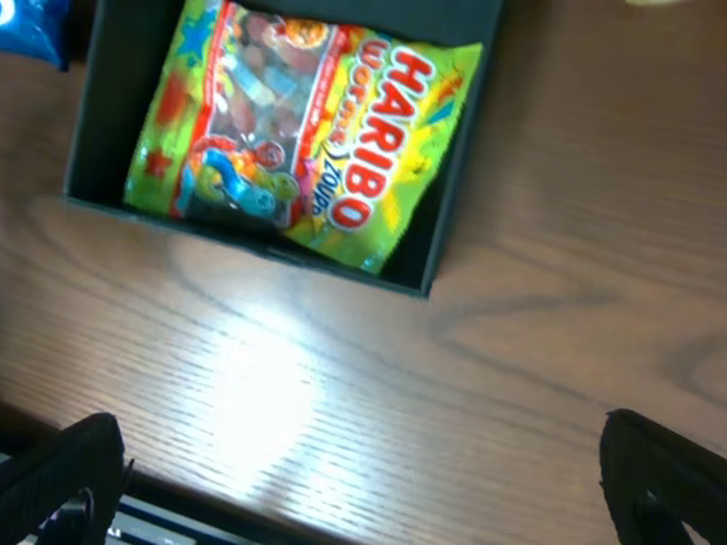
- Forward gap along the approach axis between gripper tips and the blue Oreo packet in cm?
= 26.7
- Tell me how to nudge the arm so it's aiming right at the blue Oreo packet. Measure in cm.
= 21.6 left, then 8.4 up
